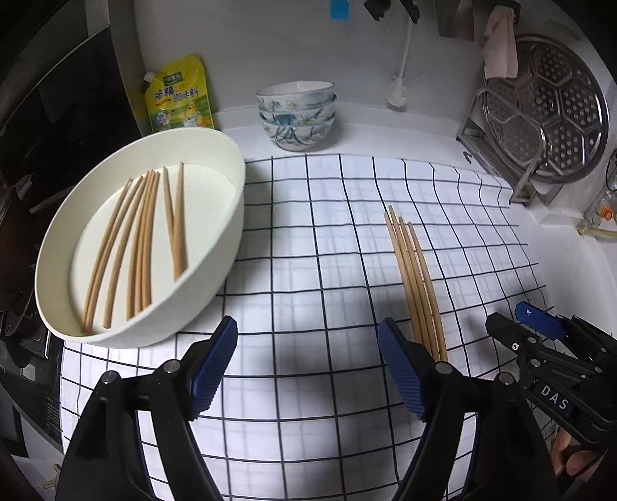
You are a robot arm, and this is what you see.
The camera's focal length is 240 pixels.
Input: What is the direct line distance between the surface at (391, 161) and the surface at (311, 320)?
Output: 24.4 cm.
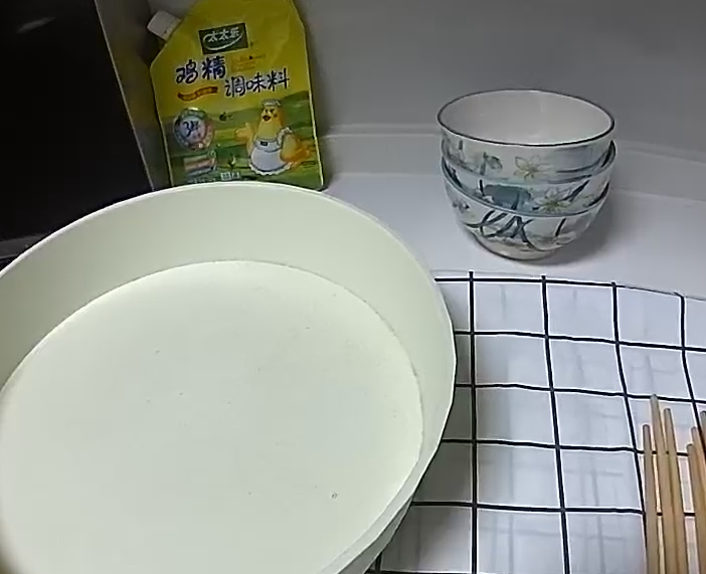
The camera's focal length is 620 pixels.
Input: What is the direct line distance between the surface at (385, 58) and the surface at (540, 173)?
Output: 17.8 cm.
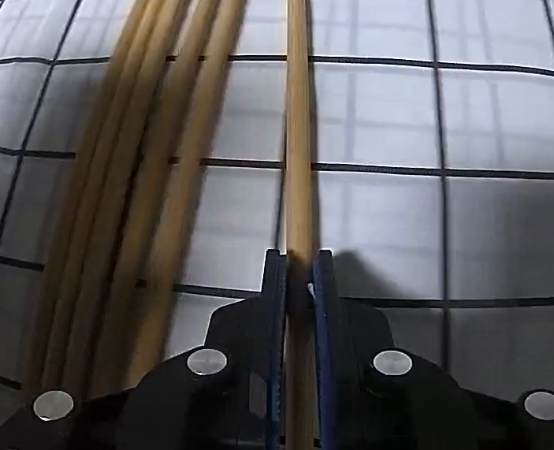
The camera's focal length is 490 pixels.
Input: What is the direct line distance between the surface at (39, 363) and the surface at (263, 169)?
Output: 9.1 cm.
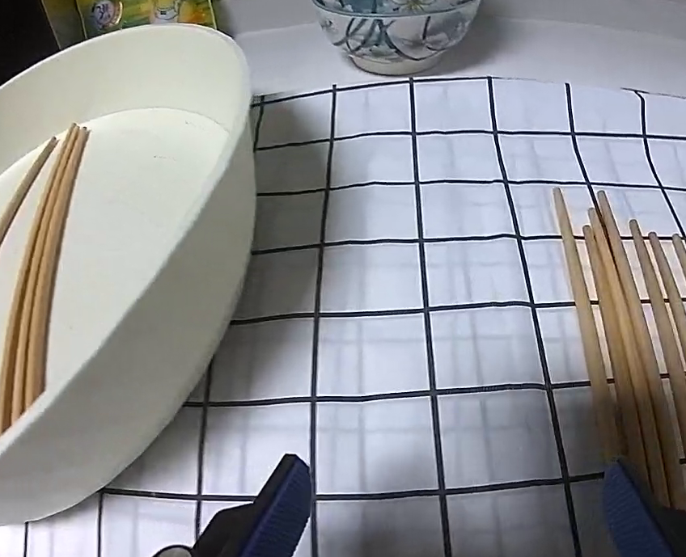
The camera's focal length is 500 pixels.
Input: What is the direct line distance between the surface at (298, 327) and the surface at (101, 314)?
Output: 9.1 cm.
